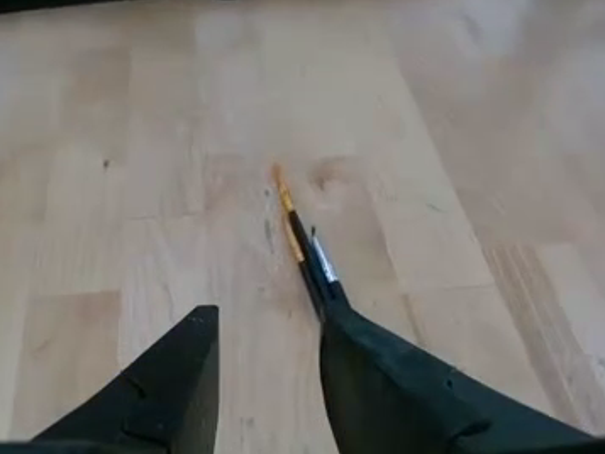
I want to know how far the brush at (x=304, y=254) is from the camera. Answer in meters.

Close to 0.289 m.

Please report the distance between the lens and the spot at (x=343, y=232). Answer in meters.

The camera is 0.301 m from the spot at (x=343, y=232).

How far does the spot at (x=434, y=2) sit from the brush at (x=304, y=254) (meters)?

Roughly 0.259 m in a straight line.

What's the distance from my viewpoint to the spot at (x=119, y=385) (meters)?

0.068 m from the camera.

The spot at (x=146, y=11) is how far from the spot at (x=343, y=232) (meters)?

~0.260 m

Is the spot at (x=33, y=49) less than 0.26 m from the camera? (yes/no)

no

